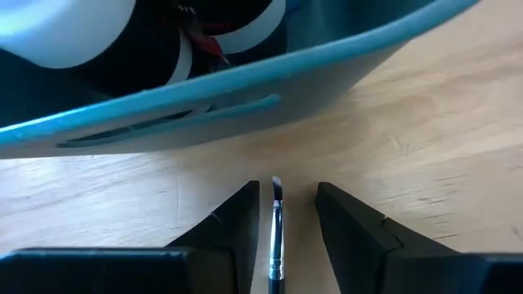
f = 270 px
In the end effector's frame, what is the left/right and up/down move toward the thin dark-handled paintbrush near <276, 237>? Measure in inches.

left 0.2 in, then down 0.5 in

